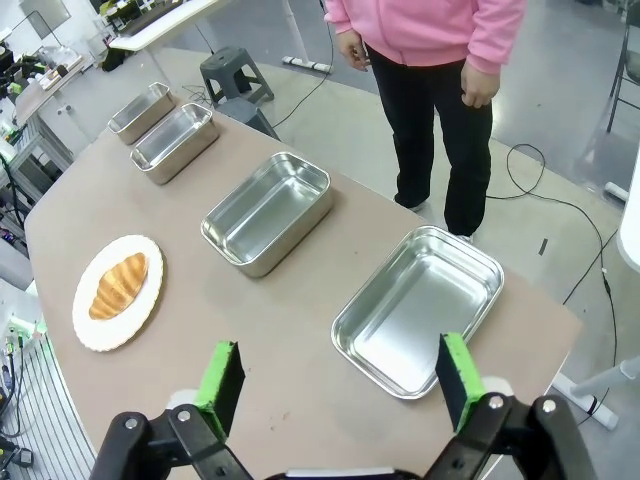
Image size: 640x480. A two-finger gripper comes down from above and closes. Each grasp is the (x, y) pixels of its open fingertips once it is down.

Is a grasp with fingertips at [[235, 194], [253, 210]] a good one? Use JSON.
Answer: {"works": true}

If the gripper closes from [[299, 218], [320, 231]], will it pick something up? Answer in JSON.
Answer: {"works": true}

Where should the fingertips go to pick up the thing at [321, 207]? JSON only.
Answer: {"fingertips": [[299, 187], [315, 160]]}

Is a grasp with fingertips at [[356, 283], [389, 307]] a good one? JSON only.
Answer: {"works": true}

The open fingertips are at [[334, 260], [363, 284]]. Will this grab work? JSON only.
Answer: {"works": false, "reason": "misses"}

